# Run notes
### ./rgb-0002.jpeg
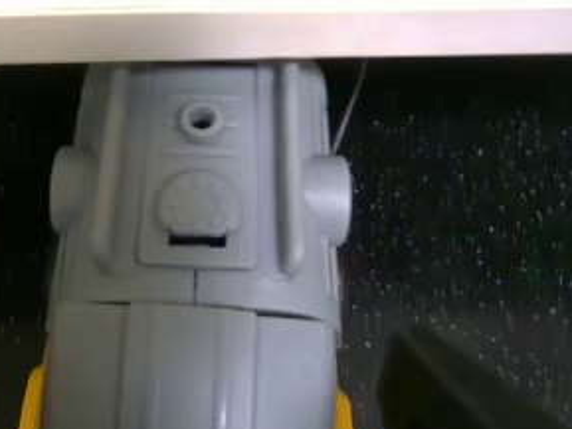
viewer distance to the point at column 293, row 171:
9cm.
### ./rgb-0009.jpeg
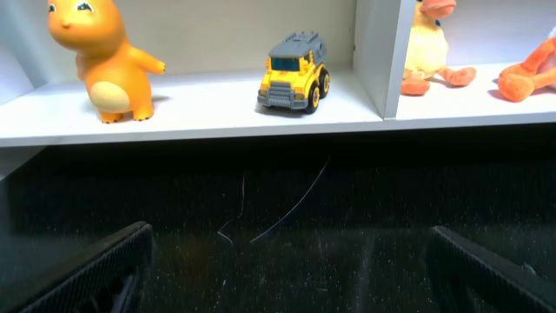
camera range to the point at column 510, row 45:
40cm.
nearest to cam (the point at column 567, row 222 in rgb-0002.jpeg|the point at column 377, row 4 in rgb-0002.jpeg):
The point at column 377, row 4 in rgb-0002.jpeg.
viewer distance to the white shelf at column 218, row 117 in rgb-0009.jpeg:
32cm.
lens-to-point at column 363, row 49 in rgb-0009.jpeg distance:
36cm.
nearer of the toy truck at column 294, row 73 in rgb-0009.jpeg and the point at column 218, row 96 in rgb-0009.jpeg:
The toy truck at column 294, row 73 in rgb-0009.jpeg.
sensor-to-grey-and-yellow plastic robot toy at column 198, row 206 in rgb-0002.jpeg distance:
9cm.
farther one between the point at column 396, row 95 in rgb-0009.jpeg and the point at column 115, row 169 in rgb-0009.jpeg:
The point at column 115, row 169 in rgb-0009.jpeg.
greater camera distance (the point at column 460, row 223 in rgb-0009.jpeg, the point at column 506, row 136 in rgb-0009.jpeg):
The point at column 506, row 136 in rgb-0009.jpeg.
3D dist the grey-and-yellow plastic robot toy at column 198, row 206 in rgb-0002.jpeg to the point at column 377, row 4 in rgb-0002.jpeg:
3cm.
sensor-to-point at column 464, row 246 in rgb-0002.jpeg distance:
18cm.
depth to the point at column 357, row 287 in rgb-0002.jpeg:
17cm.
